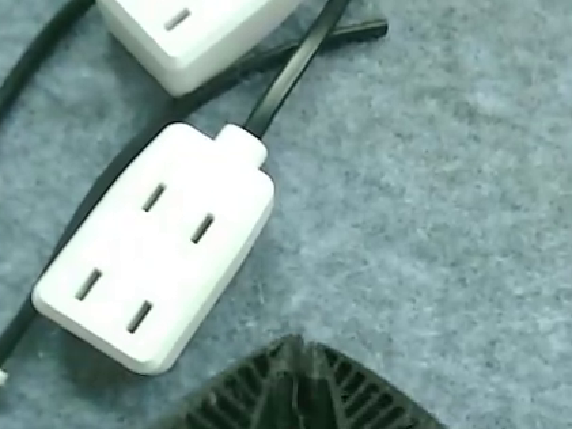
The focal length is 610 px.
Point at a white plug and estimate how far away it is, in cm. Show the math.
Position in the image: (144, 269)
Edges: (90, 344), (239, 128)
Span in the image = √((239 - 90)² + (344 - 128)²) = 262 px
True span ≈ 5.6 cm
Distance = focal length · true span / span in the image = 610 · 5.6 / 262 = 13.0 cm
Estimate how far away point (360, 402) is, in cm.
10.2
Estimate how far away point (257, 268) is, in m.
0.147
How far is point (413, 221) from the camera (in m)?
0.156
